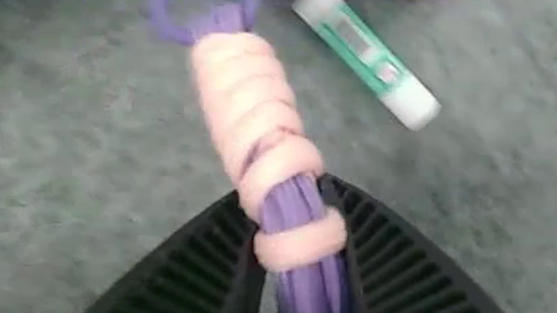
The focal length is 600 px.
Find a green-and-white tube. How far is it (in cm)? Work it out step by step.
Pixel: (365, 53)
Endpoints: (353, 69), (381, 43)
Size in the image = √((381 − 353)² + (69 − 43)²) = 38 px
Real size ≈ 1.8 cm
Distance = focal length × real size / size in the image = 600 × 1.8 / 38 = 28.4 cm
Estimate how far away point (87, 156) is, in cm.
24.8
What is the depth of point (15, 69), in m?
0.244
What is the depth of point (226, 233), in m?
0.109
